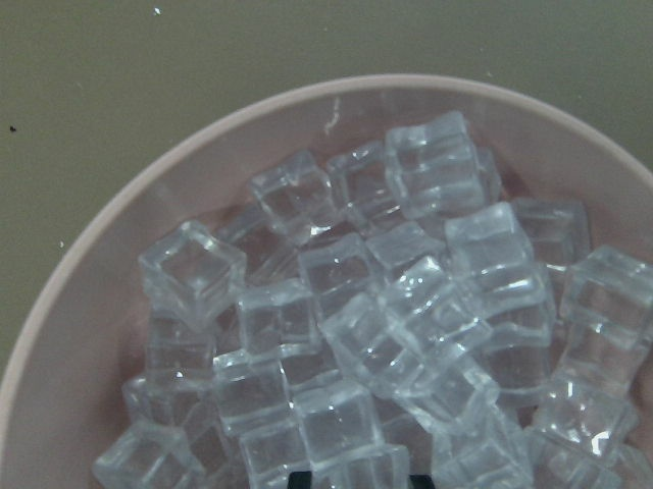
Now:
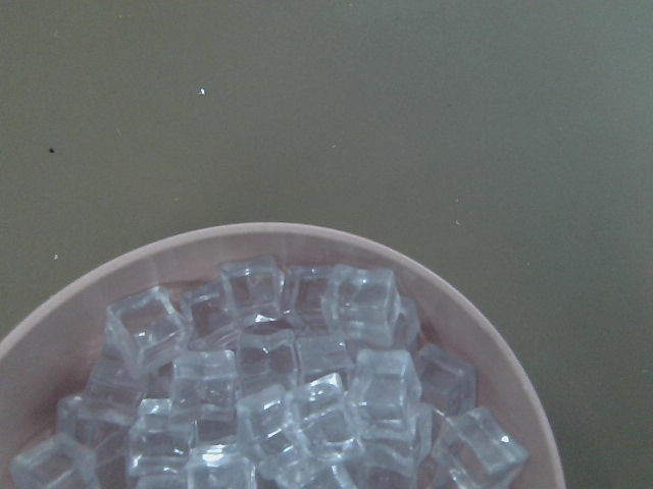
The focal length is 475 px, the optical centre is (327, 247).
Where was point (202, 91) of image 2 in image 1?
[157, 10]
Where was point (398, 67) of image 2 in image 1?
out of view
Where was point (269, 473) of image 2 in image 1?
[383, 392]
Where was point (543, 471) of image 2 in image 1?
out of view
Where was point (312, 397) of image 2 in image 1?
[408, 293]
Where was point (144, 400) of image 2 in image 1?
[215, 358]
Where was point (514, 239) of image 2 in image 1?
[556, 73]
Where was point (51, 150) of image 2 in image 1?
[12, 128]
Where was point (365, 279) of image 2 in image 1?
[426, 137]
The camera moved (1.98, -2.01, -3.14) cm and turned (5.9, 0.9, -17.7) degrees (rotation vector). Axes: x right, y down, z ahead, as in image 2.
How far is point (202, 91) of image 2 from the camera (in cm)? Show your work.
Match in image 1: (157, 10)
Lens distortion: small
With the camera's turn undone = (157, 10) rotated by (-5.9, -0.9, 17.7) degrees = (227, 28)
Parallax in y = 28 − 91 = -63 px
Pixels from centre = 28 − 247 = -219 px
Depth = (focal length × move down − pixels from centre × move ahead) ÷ parallax = (475 × (-2.01) − (-219) × (-3.14)) ÷ (-63) = (-954.75 − 687.66) ÷ (-63) = -1642.41 ÷ (-63) = 26.1 cm
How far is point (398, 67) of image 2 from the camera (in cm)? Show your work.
Match in image 1: out of view, so can't triangulate
Depth ≈ 27.8 cm
